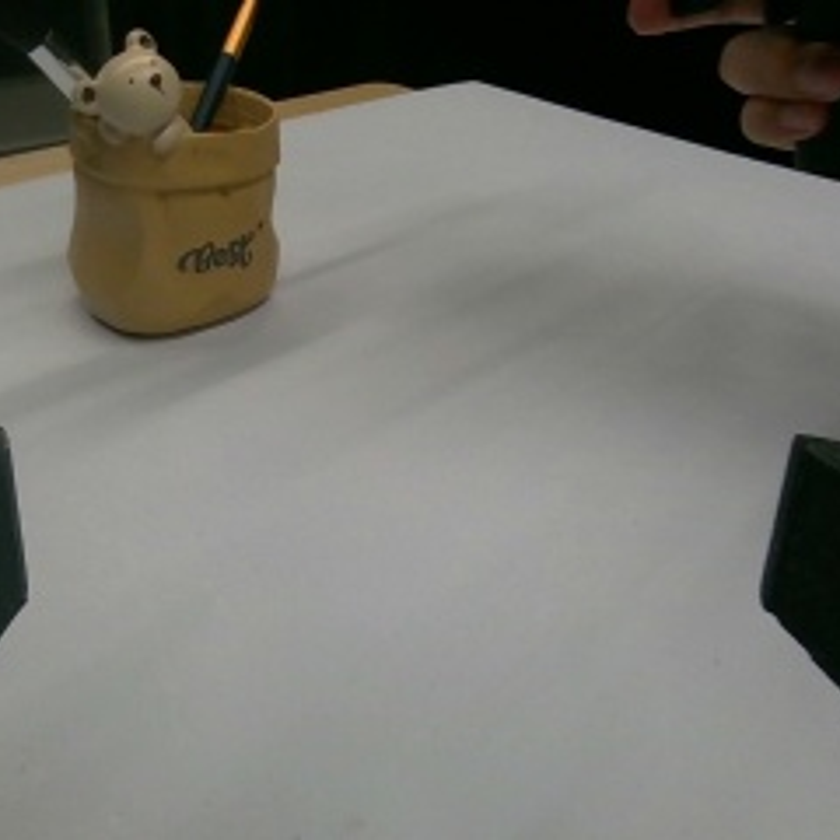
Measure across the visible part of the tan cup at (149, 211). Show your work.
Real span: about 7.3 cm
Endpoints: (75, 211), (271, 211)
Apparent span = 271 - 75 = 196 px
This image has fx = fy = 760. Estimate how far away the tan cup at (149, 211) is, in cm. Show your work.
Depth = focal length * real span / apparent span = 760 * 7.3 / 196 = 28.3 cm
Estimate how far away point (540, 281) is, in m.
0.363
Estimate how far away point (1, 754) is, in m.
0.162
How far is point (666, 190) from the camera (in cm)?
48.0
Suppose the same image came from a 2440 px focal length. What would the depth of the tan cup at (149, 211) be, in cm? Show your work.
Depth = focal length * real span / apparent span = 2440 * 7.3 / 196 = 90.9 cm
